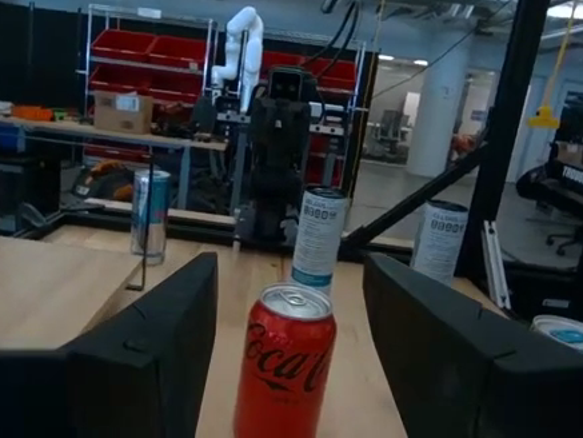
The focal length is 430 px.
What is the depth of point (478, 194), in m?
0.72
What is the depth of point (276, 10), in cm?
482.8
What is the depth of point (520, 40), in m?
0.67
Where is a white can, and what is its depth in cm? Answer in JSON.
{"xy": [440, 231], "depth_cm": 55.1}
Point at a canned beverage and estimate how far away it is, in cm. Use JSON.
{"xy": [290, 339], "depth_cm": 28.0}
